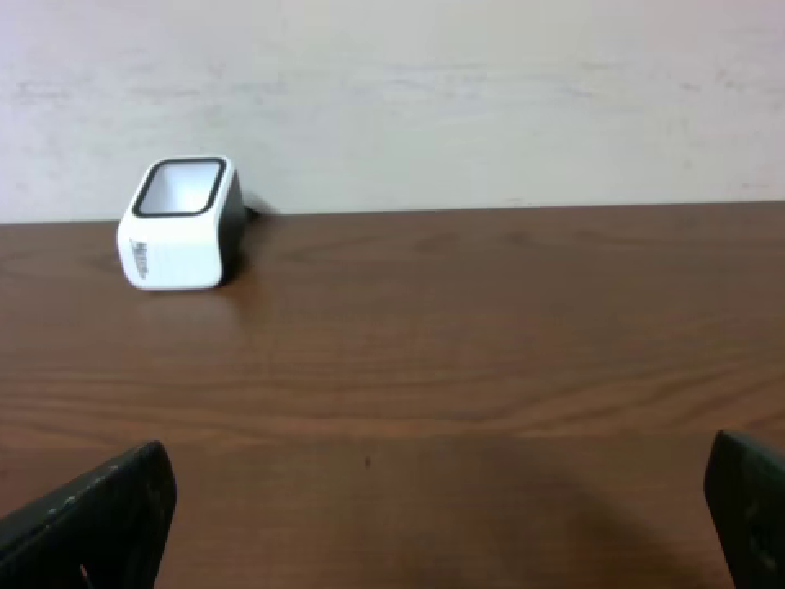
Which way must you shift to be aligned with the white scanner at x=180, y=224: left or right? Hmm, left.
From where this photo was taken, how far away is the white scanner at x=180, y=224? It's 44.3 cm away.
